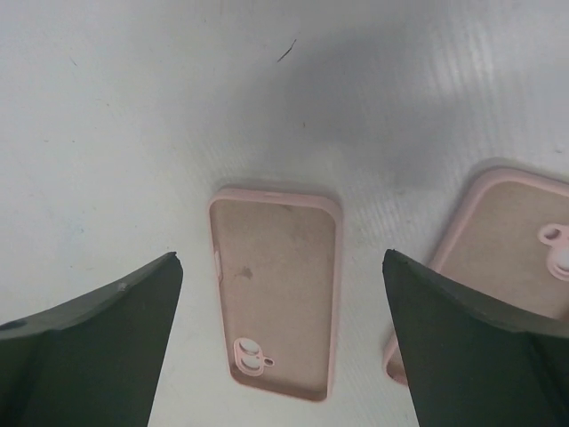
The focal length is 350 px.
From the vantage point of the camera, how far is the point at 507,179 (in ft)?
0.545

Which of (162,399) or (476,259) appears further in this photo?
(162,399)

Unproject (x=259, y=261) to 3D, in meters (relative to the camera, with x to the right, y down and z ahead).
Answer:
(-0.018, 0.029, 0.232)

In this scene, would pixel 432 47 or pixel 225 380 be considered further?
pixel 225 380

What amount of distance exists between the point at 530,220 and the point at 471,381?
0.127m

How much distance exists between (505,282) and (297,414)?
0.198 metres

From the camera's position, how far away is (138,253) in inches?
10.33

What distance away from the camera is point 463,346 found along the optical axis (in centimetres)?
8.2

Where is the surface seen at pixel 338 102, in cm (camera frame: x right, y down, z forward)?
(2.7, -5.8, 17.5)

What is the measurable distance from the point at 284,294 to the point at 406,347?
125 millimetres

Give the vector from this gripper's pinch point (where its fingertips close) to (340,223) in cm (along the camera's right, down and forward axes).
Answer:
(3.3, -1.4, 5.4)

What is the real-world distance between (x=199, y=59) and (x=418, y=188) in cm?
13.6

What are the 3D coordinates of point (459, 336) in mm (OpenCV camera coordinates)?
(43, 29, 84)

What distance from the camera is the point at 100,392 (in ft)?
0.275

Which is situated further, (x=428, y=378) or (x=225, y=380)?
(x=225, y=380)

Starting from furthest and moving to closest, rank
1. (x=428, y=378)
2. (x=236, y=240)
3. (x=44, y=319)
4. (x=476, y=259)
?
(x=236, y=240) > (x=476, y=259) > (x=428, y=378) > (x=44, y=319)

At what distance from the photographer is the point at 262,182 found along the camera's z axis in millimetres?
207

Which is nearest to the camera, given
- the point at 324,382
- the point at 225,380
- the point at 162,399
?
the point at 324,382

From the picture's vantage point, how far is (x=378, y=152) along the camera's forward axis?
0.589 ft

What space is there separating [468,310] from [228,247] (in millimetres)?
173

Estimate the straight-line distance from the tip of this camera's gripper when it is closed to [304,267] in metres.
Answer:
0.077

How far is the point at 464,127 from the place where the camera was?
0.163 m

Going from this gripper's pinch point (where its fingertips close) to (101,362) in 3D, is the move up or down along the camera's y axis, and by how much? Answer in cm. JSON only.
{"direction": "down", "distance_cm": 1.8}

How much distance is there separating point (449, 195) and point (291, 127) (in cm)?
9.0

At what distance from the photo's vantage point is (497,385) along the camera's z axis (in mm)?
69

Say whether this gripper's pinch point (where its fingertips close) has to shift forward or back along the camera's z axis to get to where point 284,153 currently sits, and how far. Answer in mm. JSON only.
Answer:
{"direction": "forward", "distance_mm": 45}

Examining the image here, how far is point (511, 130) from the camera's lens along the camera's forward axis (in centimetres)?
15.8
